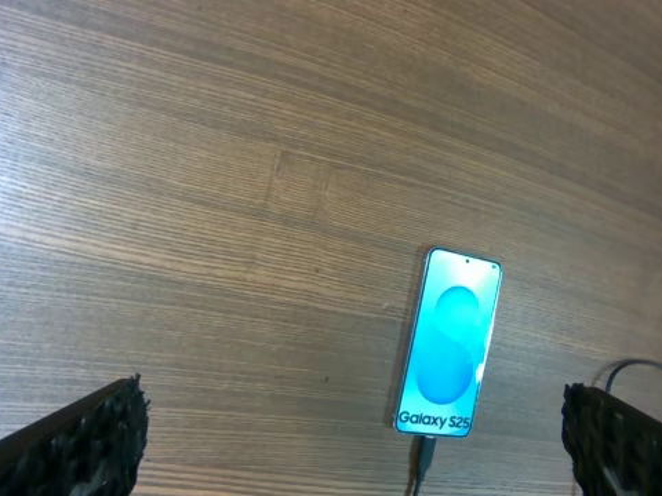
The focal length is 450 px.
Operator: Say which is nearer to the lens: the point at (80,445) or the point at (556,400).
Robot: It looks like the point at (80,445) is nearer.
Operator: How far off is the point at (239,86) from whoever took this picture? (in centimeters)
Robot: About 31.1 centimeters from the camera.
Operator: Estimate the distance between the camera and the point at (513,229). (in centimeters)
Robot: Somewhere near 37.6 centimeters.
